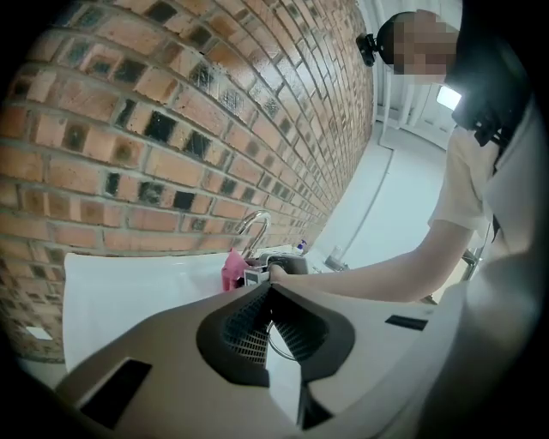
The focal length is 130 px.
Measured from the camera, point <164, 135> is 16.5 cm away.
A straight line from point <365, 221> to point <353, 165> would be 67.2 cm long.
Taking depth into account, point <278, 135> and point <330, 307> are 41.2 cm apart.
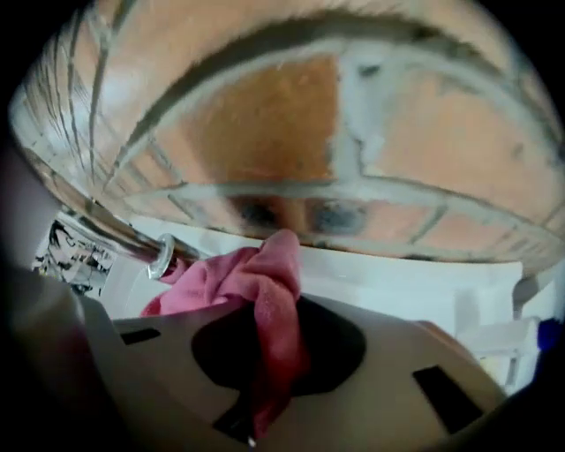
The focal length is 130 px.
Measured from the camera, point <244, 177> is 7.5 cm away.
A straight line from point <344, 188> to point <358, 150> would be 2.1 cm long.
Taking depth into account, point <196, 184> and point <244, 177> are 4.6 cm apart.
